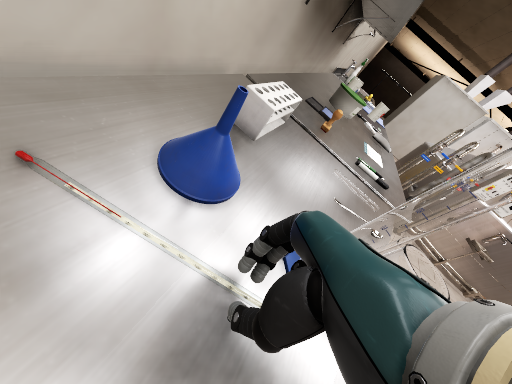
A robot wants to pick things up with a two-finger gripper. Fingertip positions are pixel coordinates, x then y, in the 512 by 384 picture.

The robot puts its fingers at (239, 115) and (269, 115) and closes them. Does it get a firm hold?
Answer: No

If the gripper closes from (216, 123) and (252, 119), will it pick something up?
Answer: Yes

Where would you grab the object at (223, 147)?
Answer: [[217, 113], [240, 125]]

